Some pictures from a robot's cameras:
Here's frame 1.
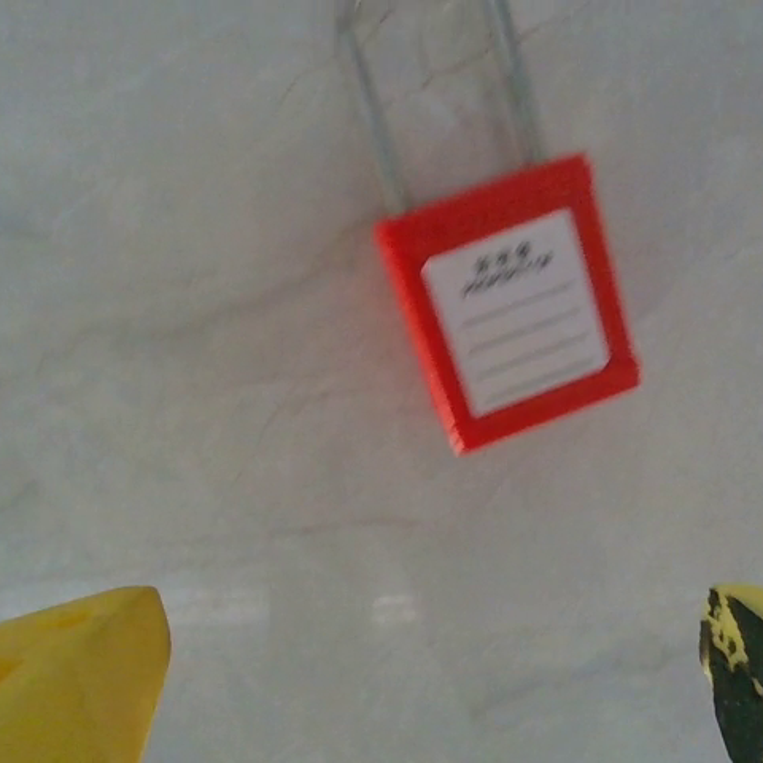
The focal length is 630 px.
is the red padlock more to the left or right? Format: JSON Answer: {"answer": "right"}
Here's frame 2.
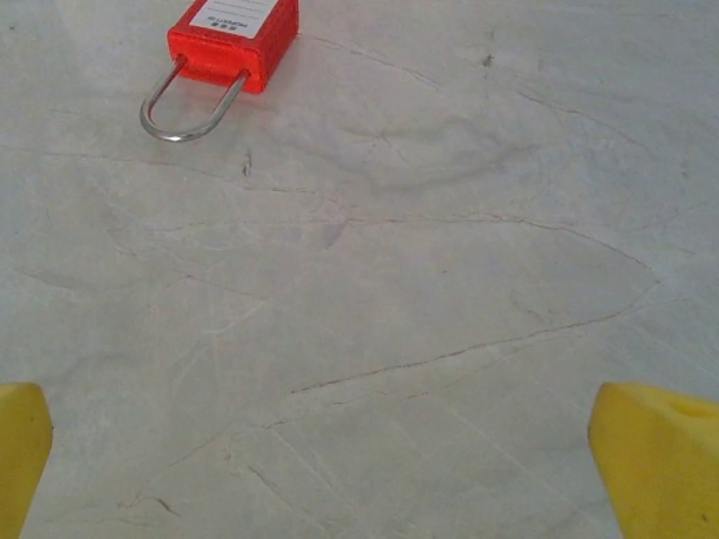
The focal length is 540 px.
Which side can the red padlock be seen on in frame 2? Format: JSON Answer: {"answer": "left"}
